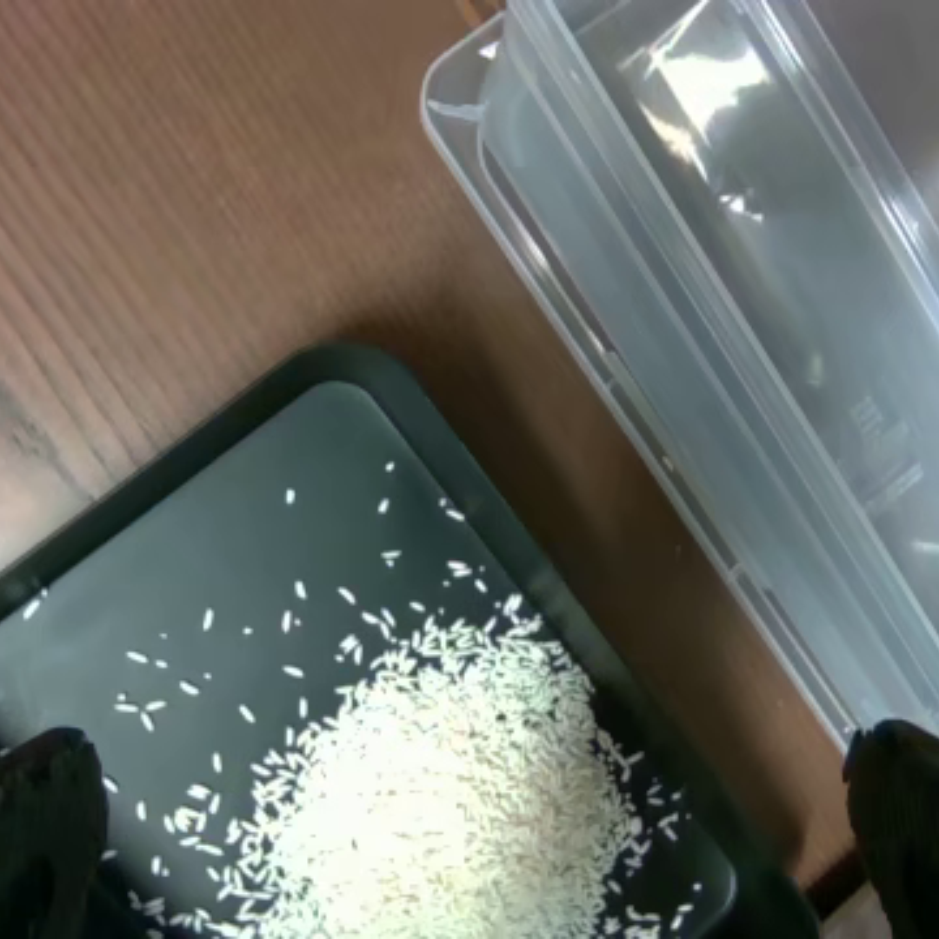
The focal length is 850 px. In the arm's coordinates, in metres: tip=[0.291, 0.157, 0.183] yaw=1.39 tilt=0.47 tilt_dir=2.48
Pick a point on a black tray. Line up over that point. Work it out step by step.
Black tray: pixel (335, 431)
Spot straight below the gripper: (335, 551)
Gap right in the picture ~ 0.000 m
Gap up in the picture ~ 0.040 m
Picture right, in the arm's axes = (cos(yaw), sin(yaw)) = (cos(1.39), sin(1.39)) = (0.180, 0.984)
Picture up, in the arm's axes = (-sin(yaw), cos(yaw)) = (-0.984, 0.180)
Move = gap right * picture right + gap up * picture up = 0.000 * (0.180, 0.984) + 0.040 * (-0.984, 0.180) = (-0.039, 0.007) m
New position = tip + move = (0.291, 0.157) + (-0.039, 0.007) = (0.252, 0.164) m
Distance to move = sqrt((-0.039)**2 + 0.007**2) = 0.040 m
Lined up to begin with (within 0.02 m)? 0.040 >= 0.02, so no
